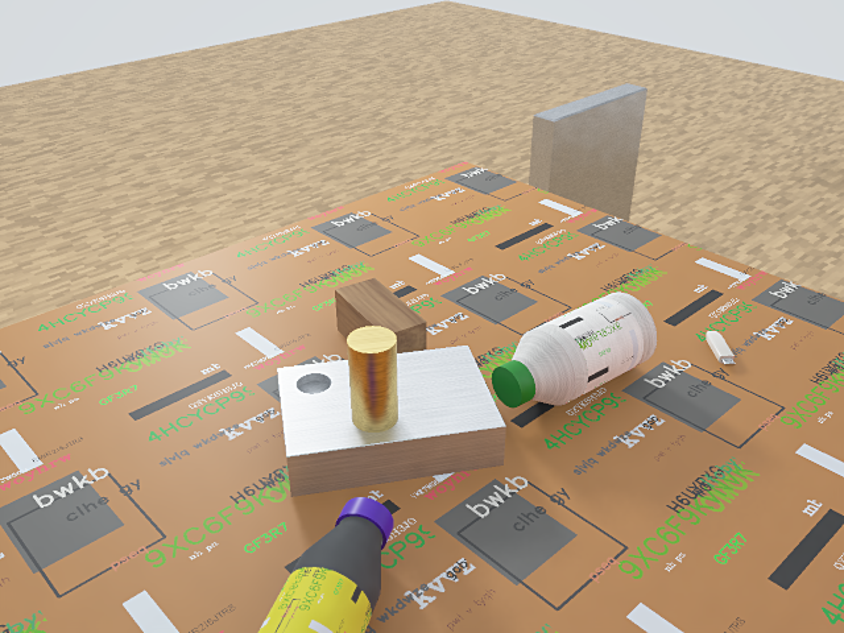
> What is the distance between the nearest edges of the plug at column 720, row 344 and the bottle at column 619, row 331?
Approximately 2.4 in.
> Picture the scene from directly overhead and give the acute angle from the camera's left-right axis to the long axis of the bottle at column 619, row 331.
Approximately 38 deg.
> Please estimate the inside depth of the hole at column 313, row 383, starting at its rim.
Approximately 0.3 in.
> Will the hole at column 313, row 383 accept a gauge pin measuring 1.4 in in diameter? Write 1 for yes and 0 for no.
0
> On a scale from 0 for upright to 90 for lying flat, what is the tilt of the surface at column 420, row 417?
Approximately 90 deg.
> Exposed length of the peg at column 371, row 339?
Approximately 2.3 in.
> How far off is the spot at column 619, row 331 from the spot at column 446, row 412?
Approximately 5.6 in.
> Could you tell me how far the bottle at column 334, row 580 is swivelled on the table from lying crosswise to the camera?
Approximately 73 deg.
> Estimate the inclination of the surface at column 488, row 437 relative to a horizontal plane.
Approximately 90 deg.
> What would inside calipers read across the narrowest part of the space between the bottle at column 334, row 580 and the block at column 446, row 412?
Approximately 1.7 in.
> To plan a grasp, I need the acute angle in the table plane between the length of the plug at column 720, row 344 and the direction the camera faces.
Approximately 1 deg.
